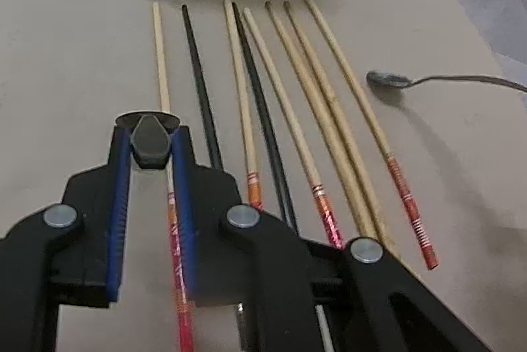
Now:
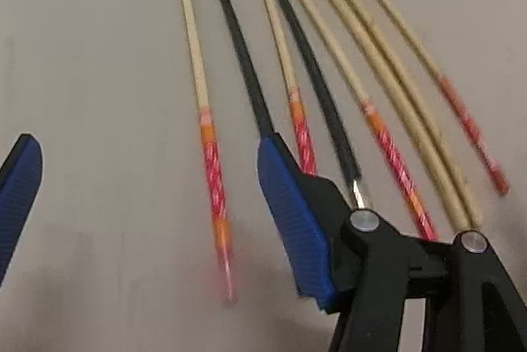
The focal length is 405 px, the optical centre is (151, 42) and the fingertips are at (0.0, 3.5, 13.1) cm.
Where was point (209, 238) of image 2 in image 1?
[171, 305]
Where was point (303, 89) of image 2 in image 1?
[262, 170]
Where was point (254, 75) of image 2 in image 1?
[218, 152]
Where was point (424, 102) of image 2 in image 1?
[370, 182]
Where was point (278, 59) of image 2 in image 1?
[242, 137]
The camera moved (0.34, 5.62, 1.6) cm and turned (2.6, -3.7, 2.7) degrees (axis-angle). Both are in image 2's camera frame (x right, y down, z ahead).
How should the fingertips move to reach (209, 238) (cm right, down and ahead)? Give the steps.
In image 1: (171, 305)
Lens distortion: too large to triangulate
Depth ≈ 14.7 cm
Right of the camera ≈ 2.3 cm
Down from the camera ≈ 7.8 cm
From the fingertips = (right, down, depth) - fingertips = (2.3, 7.8, 14.7) - (0.0, 3.5, 13.1) = (2.3, 4.3, 1.6) cm
Would the fingertips close on that exact spot? no
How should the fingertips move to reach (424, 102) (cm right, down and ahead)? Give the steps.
In image 1: (370, 182)
Lens distortion: too large to triangulate
Depth ≈ 18.2 cm
Right of the camera ≈ 14.8 cm
Down from the camera ≈ 3.3 cm
From the fingertips = (right, down, depth) - fingertips = (14.8, 3.3, 18.2) - (0.0, 3.5, 13.1) = (14.8, -0.2, 5.1) cm
Would the fingertips close on that exact spot? no
